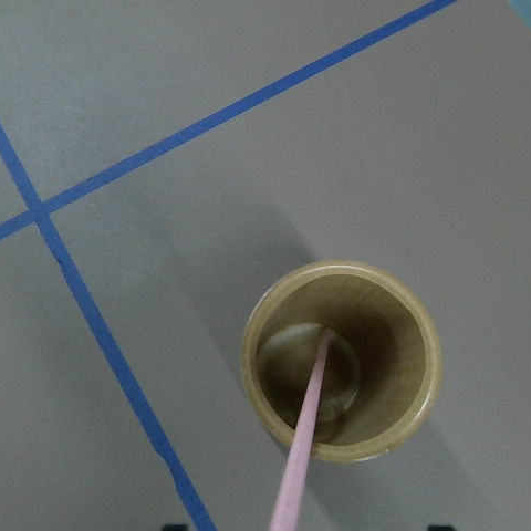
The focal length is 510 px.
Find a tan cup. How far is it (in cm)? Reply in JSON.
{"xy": [280, 340], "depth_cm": 32.0}
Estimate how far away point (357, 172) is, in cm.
36.7
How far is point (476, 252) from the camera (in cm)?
35.3
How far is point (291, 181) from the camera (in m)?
0.363
